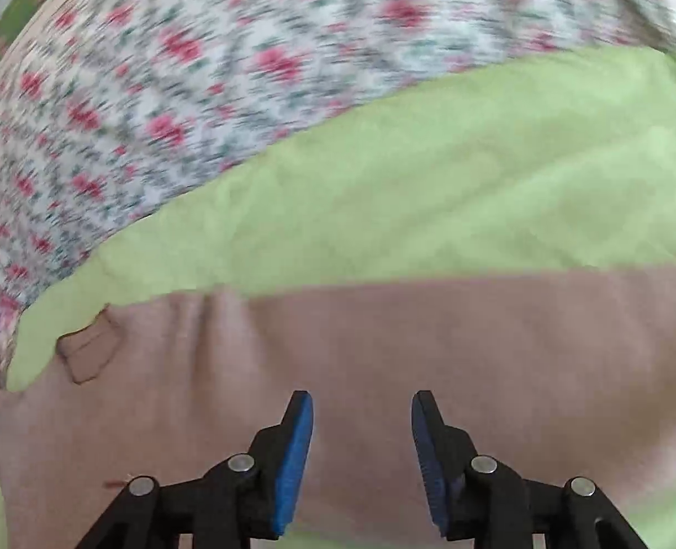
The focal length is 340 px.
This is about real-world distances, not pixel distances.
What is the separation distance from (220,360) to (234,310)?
4.1 centimetres

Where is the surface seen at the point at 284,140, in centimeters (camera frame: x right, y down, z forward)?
(-5.6, -13.9, 33.1)

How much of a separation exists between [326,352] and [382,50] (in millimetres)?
323

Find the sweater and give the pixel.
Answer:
[475, 346]

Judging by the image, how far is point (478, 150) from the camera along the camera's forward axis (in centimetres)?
24.7

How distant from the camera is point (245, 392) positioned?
0.203 metres

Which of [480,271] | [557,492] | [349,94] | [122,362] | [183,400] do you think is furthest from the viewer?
[349,94]

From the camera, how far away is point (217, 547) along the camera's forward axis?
5.1 cm

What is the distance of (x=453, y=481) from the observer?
0.213ft

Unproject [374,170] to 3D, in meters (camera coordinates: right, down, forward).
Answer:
(0.029, -0.087, 0.275)

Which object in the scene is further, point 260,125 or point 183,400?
point 260,125

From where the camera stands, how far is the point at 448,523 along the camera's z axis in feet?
0.181

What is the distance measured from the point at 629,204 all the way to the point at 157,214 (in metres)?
0.462

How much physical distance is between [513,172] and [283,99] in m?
0.255

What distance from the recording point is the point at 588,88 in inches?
9.56

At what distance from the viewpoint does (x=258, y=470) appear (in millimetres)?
79

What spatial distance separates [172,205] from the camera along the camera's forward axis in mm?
362

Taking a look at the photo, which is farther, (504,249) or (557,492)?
(504,249)
